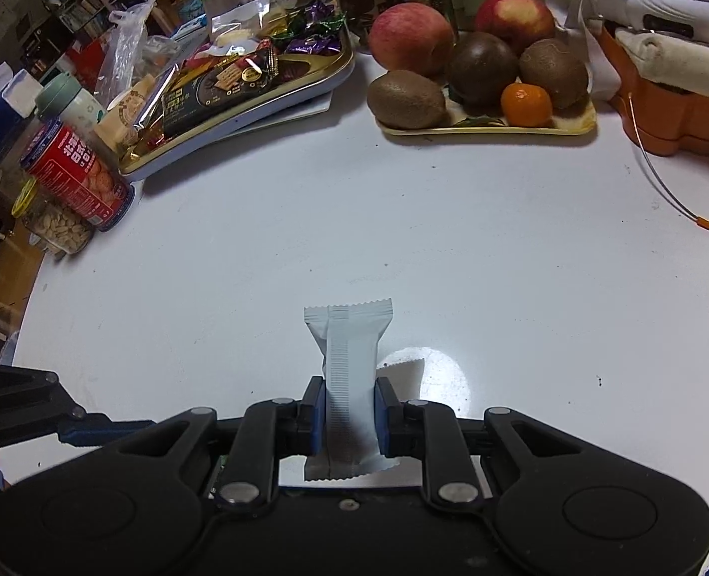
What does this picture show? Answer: A black gripper holds a white wrapped packet over a white table, with fruit, packaged snacks and containers along the far side.
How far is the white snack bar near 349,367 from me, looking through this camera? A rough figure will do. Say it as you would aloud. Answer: Six inches.
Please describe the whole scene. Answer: A black two-fingered gripper is holding a white packet with crimped ends above a glossy white table. At the back are a tray of wrapped snacks and a gold-coloured tray of fruit, with a red can and a yellow-lidded jar on the left. An orange-brown container holding pale items sits at the top right.
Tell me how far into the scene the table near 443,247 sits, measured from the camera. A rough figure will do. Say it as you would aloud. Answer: Ten inches.
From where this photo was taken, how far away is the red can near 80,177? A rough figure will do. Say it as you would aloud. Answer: Thirteen inches.
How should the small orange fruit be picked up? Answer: Grip it gently around its sides so the soft fruit isn't squashed.
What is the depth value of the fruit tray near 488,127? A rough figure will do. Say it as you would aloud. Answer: Ten inches.
